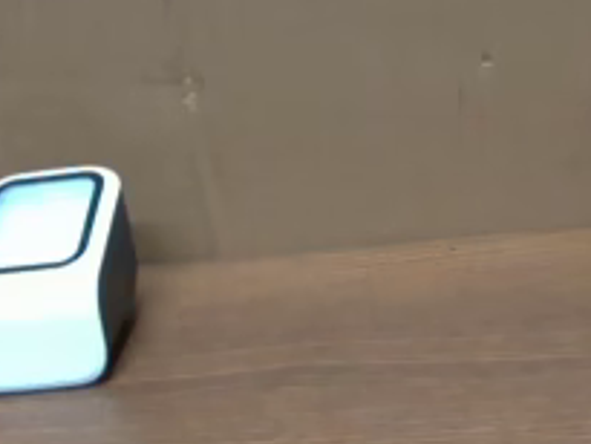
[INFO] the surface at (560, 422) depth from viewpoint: 0.42 metres
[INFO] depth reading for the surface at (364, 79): 0.60 metres
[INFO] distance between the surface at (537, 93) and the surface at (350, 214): 0.15 metres
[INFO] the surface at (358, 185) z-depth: 0.63 metres
